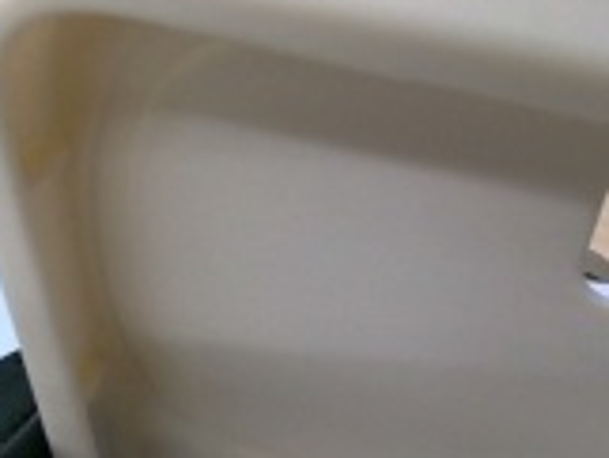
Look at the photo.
1. How far off is the phone case at (x=489, y=422) from whoever took this picture?
2.8 inches
2. i need the depth for point (x=289, y=157)
2.5 inches
3. the depth at point (x=474, y=448)?
2.9 inches
4. Can you tell how far point (x=323, y=304) is from the camera?
2.8 inches
5. How far away from the viewer does point (x=43, y=281) sit?
2.7 inches
6. For the log: distance between point (x=323, y=304) and the phone case at (x=489, y=422)?
0.7 inches
7. Roughly how far is point (x=349, y=134) from point (x=330, y=456) in the actual scene?
1.3 inches
8. In this picture, how far from the camera is point (x=39, y=338)?
2.8 inches
